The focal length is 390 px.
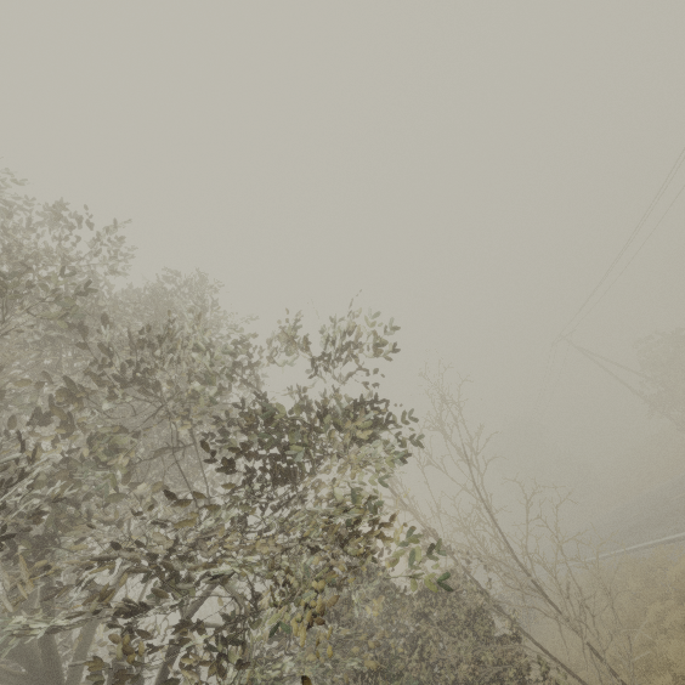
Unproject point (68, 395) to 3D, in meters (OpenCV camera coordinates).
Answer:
(-3.28, 0.64, 4.67)

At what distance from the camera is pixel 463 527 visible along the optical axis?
11144 mm

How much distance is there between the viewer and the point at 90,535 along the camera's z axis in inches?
204

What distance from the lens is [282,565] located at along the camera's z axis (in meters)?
4.82

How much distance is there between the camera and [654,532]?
1834 centimetres

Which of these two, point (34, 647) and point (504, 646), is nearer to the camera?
point (34, 647)

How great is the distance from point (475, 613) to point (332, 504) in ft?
26.1

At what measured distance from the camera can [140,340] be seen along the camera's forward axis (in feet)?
16.0

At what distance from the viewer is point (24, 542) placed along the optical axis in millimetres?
4720

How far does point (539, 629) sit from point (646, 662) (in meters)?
12.1

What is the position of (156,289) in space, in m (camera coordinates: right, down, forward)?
(-4.90, -1.37, 10.31)

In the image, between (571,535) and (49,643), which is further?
(571,535)

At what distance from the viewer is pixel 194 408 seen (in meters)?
5.20

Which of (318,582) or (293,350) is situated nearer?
(318,582)

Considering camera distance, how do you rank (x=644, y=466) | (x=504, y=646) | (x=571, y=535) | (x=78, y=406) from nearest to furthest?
(x=78, y=406), (x=504, y=646), (x=644, y=466), (x=571, y=535)

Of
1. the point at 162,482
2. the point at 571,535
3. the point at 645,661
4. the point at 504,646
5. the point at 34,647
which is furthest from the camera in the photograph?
the point at 571,535

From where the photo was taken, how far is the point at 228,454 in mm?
9431

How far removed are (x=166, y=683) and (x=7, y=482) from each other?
9.70 ft

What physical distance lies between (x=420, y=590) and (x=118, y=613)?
811 cm
